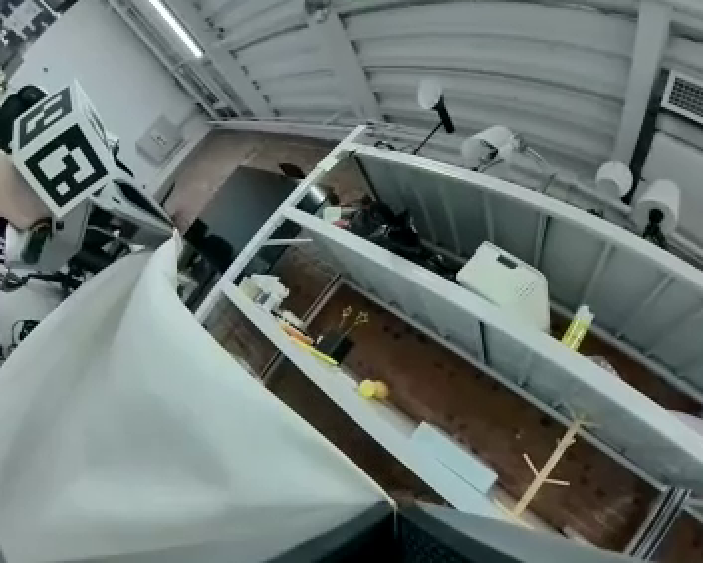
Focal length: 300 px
Measured from the camera, the farther of the spot at (423, 82) and the spot at (550, 203) is the spot at (423, 82).
The estimated depth of the spot at (299, 390) from the camera is 164.7 cm.
The camera sees the spot at (638, 464) at a depth of 68.5 cm.
In this image, the depth of the spot at (279, 241) is roughly 145.4 cm.
